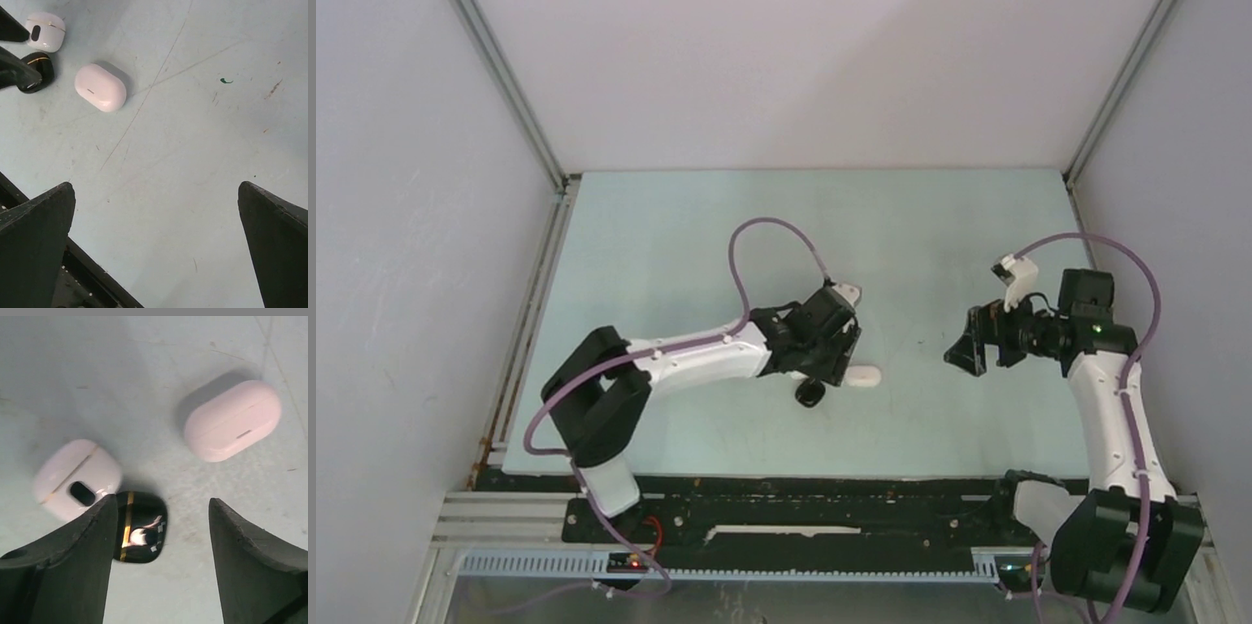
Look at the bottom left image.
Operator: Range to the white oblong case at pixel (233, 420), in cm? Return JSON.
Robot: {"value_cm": 17.9}
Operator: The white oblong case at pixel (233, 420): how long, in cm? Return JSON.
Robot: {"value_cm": 6.8}
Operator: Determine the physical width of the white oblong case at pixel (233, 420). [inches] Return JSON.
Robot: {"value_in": 1.5}
